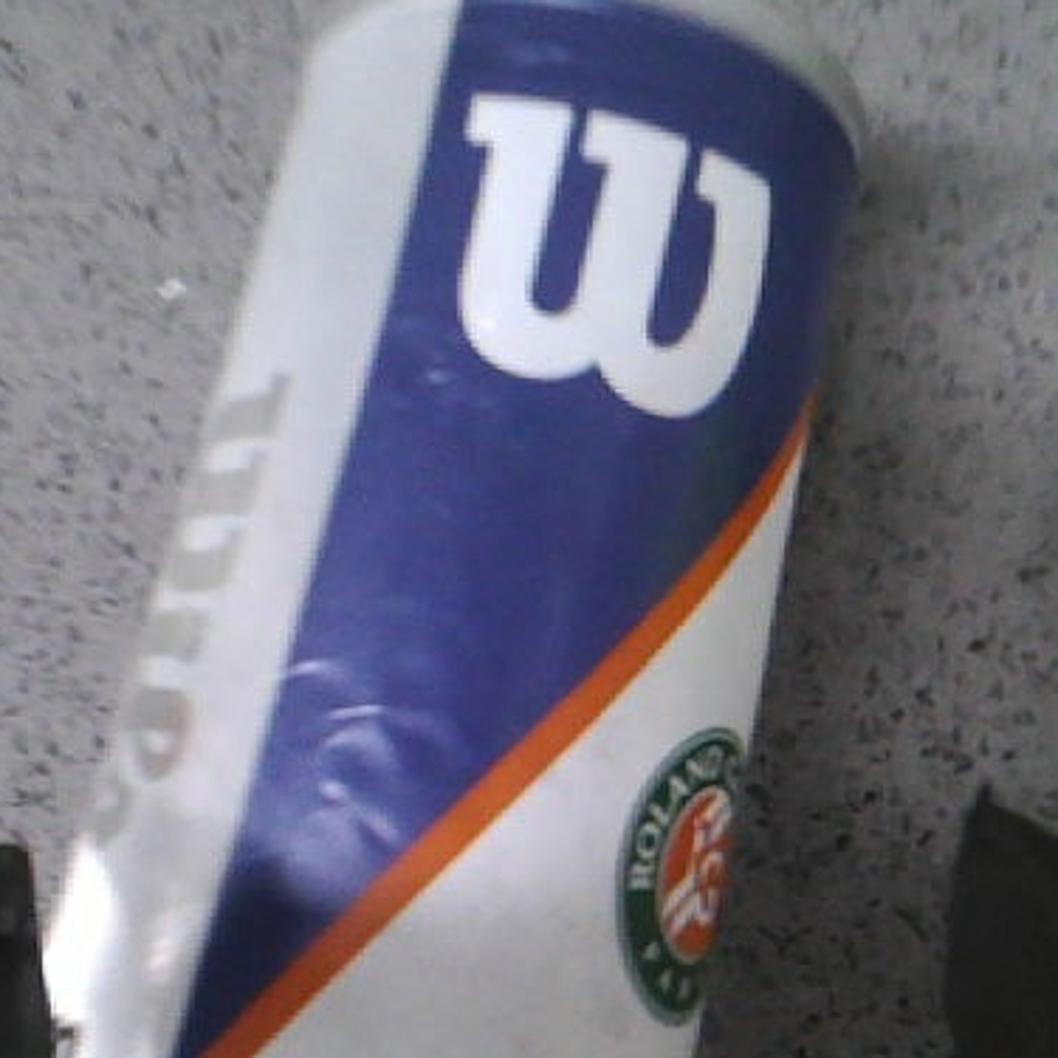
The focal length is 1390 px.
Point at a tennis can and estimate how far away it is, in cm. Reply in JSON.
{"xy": [481, 639], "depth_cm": 13.5}
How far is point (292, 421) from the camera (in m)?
0.146
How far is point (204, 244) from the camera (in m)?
0.238
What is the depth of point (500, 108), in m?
0.148
